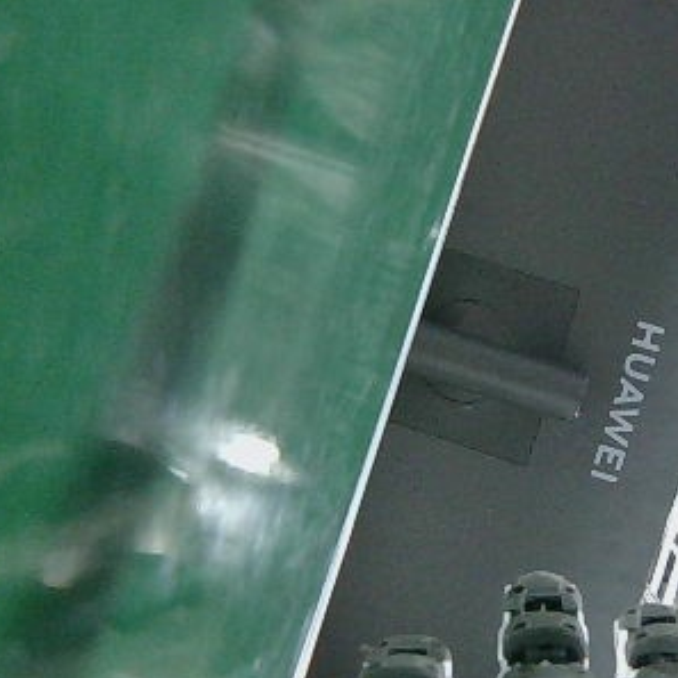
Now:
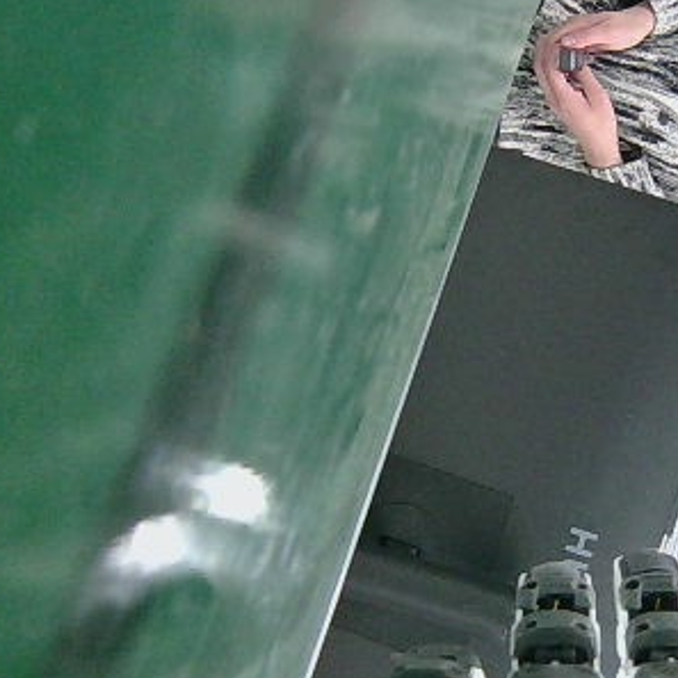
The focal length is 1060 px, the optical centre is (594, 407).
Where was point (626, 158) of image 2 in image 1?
hidden
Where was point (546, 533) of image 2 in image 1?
[603, 369]
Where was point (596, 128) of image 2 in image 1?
hidden
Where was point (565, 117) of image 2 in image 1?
hidden
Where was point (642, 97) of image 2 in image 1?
out of view
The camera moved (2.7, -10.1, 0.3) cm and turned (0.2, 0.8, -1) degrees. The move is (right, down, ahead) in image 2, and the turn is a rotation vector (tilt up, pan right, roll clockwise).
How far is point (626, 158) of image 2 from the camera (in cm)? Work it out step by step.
In image 1: hidden, so can't triangulate
Depth by eye: about 128.2 cm
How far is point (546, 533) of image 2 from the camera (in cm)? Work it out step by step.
In image 1: (603, 369)
Lens distortion: small
Corrected for the turn = (603, 369) rotated by (-0.2, -0.8, 1) degrees = (589, 373)
Parallax in y = 373 - 533 = -160 px
Pixels from centre = 373 - 407 = -34 px
Depth = (focal length * move down - pixels from centre * move ahead) / parallax = (1060 * (-10.1) - (-34) * 0.3) / (-160) = (-10706 - (-10.2)) / (-160) = -10695.8 / (-160) = 66.8 cm
